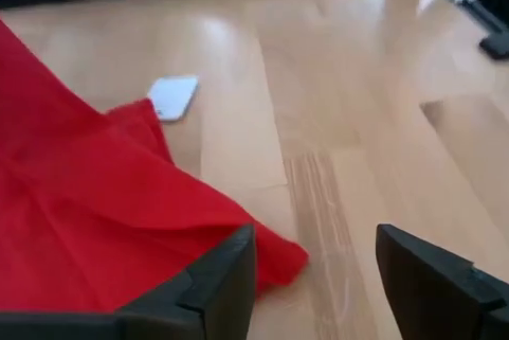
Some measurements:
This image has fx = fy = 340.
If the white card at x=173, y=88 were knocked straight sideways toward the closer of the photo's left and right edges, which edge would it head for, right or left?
Left.
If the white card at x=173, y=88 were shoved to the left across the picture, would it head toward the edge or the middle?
The edge.
